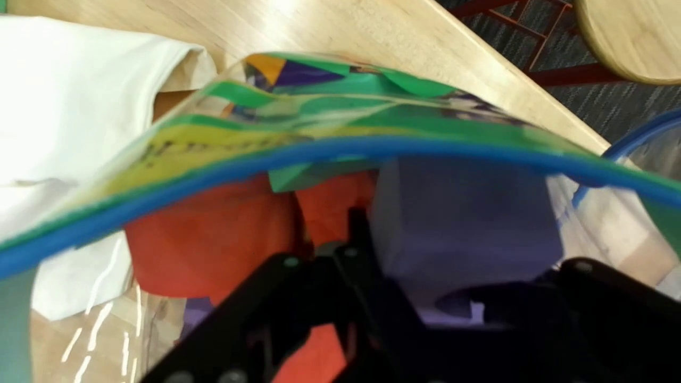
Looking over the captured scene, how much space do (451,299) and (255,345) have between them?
62 mm

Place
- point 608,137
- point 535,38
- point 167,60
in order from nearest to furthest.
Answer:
point 167,60
point 535,38
point 608,137

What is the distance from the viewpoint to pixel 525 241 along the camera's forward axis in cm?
9.8

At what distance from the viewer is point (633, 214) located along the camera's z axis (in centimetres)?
35.9

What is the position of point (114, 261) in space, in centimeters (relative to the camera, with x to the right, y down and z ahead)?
(-21.4, 6.4, 36.7)

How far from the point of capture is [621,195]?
35.4 centimetres

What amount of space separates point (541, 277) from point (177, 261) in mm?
138

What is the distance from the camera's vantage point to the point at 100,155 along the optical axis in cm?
28.6

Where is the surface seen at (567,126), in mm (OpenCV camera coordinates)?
(196, -58, 340)

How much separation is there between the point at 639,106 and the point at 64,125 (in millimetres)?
1618

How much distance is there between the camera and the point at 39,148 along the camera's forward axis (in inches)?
12.32

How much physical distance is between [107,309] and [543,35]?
51.25 inches

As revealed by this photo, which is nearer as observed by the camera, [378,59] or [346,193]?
[346,193]

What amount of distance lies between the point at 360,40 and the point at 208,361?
0.293 m

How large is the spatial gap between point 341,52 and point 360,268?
251 mm

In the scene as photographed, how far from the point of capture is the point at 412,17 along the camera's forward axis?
31.7cm

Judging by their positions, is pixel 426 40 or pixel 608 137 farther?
pixel 608 137

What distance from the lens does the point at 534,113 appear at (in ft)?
1.104

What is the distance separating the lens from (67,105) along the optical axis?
11.77 inches

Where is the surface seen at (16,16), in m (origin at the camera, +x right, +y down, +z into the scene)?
(-0.255, -0.138, 0.307)

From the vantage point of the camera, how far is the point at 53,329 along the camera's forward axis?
0.413 metres

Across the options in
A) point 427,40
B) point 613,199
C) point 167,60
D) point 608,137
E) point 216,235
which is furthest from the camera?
point 608,137

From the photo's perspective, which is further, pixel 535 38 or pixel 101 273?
pixel 535 38
